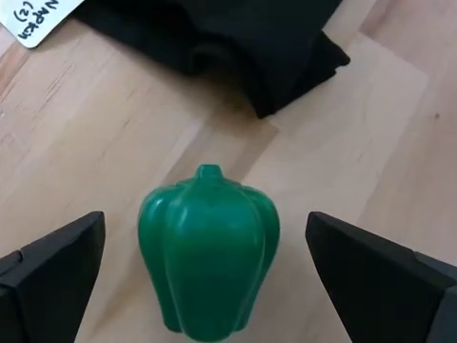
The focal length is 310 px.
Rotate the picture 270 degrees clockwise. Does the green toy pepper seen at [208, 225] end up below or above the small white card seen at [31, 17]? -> above
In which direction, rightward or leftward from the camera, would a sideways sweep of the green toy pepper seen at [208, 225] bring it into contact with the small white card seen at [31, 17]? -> leftward
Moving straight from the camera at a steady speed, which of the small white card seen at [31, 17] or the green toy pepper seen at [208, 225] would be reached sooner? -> the green toy pepper
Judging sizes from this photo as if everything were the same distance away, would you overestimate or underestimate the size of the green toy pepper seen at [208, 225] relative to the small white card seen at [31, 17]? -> overestimate
